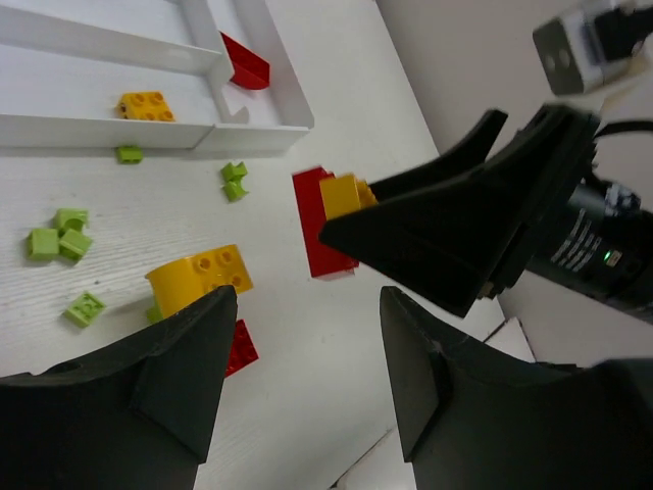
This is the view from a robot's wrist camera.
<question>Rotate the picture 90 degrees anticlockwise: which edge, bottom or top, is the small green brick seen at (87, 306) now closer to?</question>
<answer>Bottom.</answer>
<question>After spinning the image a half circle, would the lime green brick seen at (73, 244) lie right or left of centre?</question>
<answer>Right.</answer>
